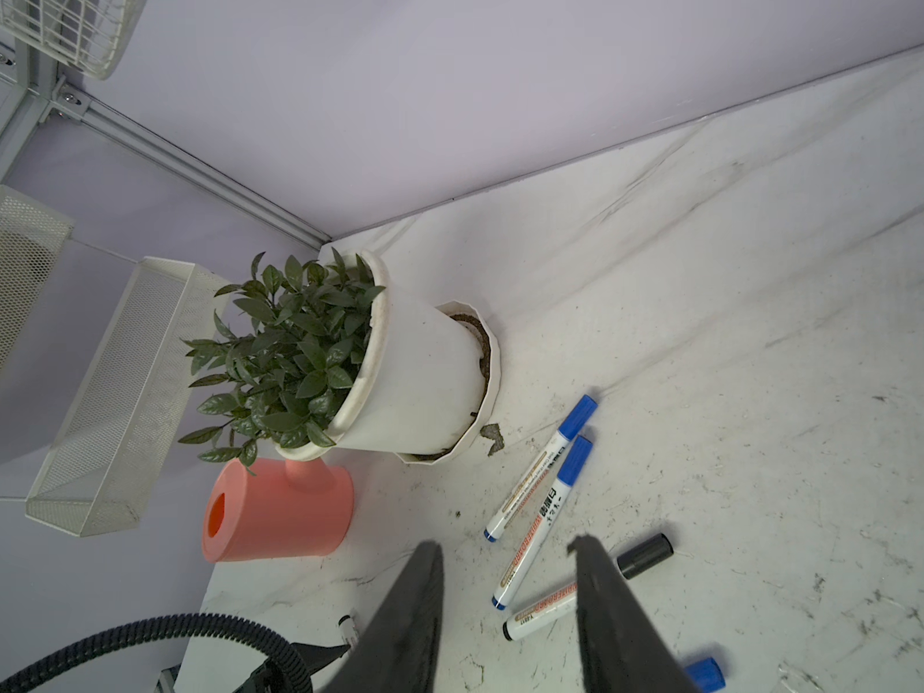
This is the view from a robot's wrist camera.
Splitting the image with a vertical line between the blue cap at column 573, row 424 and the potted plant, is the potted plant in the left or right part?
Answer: left
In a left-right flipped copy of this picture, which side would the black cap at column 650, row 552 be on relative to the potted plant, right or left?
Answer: left
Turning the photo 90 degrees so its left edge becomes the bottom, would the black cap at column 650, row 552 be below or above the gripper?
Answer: above
